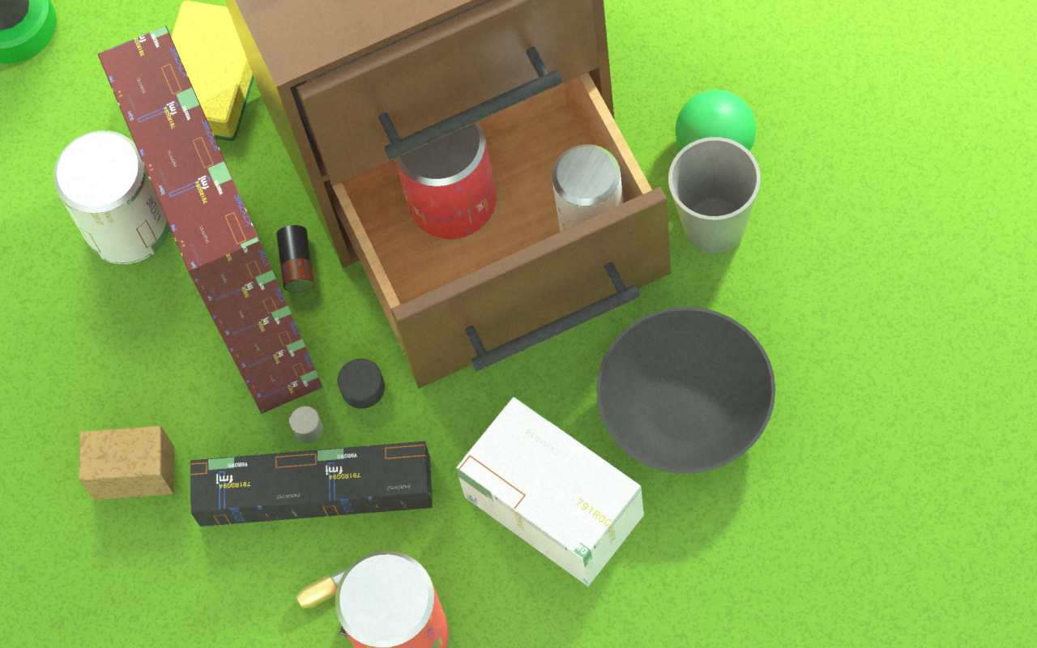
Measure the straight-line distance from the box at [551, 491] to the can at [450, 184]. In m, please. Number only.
0.26
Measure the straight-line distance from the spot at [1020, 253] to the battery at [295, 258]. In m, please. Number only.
0.59
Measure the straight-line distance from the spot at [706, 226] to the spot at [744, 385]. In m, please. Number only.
0.13
